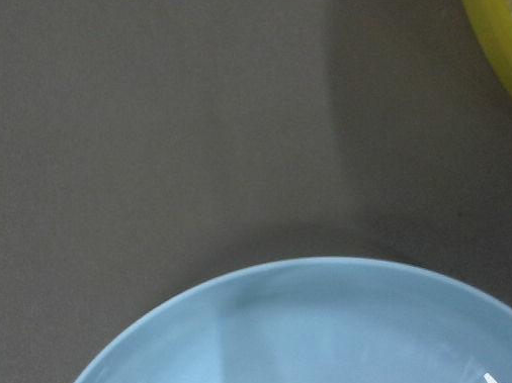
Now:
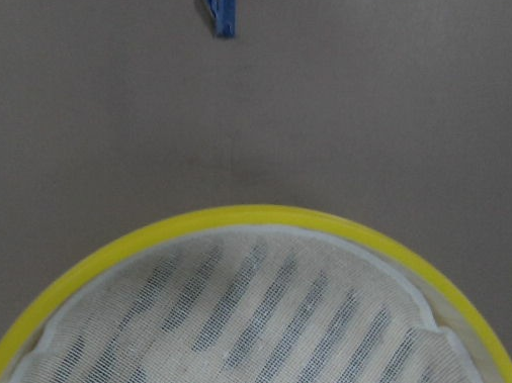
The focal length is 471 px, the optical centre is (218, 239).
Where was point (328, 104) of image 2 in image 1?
out of view
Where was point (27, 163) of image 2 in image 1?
out of view
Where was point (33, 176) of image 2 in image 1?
out of view
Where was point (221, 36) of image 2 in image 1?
out of view
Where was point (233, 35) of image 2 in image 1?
out of view
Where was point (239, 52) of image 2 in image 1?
out of view
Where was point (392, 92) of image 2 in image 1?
out of view
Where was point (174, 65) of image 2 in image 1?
out of view
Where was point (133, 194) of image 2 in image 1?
out of view
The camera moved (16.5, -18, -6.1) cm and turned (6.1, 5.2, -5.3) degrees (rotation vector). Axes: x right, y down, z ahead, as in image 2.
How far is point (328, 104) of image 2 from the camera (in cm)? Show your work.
Same point in image 1: out of view, so can't triangulate
Estimated depth ≈ 23.4 cm
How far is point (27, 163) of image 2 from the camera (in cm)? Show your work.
Same point in image 1: out of view, so can't triangulate
Estimated depth ≈ 22.3 cm
